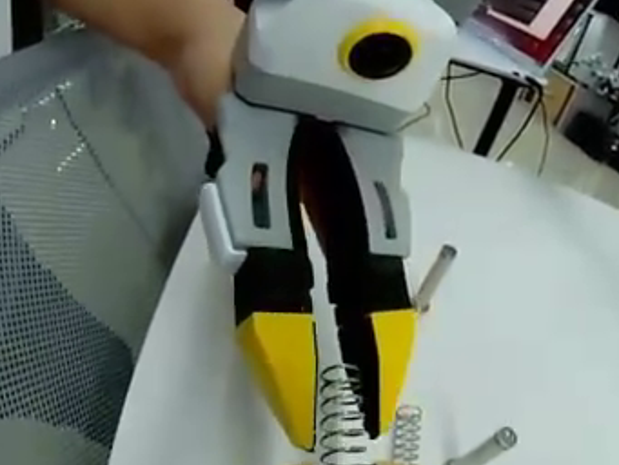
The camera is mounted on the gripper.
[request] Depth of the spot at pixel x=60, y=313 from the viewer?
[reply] 19.8 cm
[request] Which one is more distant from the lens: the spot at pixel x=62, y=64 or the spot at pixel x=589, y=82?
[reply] The spot at pixel x=589, y=82
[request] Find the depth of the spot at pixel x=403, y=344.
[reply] 13.3 cm
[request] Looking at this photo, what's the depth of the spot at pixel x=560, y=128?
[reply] 396.0 cm
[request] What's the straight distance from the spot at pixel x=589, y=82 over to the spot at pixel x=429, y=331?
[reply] 523.5 cm
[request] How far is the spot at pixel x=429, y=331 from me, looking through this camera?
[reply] 26.3 cm
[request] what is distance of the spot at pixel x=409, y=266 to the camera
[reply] 31.7 cm
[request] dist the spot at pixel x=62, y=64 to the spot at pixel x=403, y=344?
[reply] 27.5 cm
